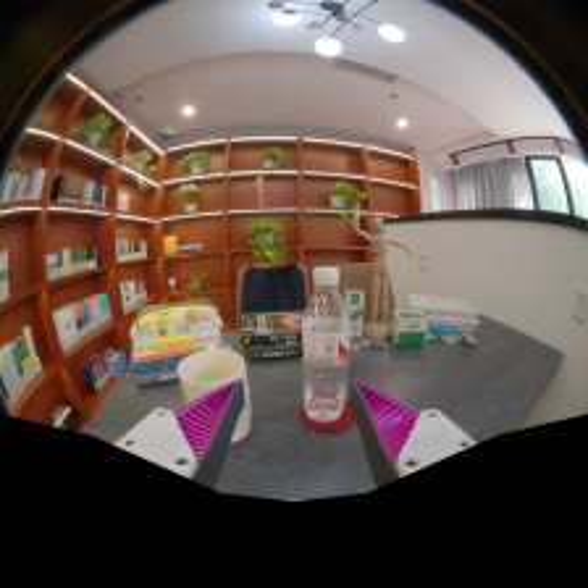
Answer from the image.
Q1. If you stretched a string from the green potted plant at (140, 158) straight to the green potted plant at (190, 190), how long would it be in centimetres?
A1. 71.8 centimetres

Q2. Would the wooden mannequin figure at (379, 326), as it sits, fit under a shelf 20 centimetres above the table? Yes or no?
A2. no

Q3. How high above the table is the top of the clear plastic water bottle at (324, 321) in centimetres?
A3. 21.4 centimetres

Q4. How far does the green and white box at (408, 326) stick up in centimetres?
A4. 7.5 centimetres

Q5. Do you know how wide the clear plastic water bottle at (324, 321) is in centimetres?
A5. 5.5 centimetres

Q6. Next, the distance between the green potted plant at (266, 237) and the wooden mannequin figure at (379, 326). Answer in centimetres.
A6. 186.4 centimetres

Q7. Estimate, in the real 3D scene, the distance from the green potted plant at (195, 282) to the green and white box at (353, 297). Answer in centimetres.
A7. 220.6 centimetres

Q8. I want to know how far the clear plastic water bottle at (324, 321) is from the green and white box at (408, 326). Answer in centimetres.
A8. 36.0 centimetres

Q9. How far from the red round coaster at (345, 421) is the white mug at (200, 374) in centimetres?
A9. 22.0 centimetres

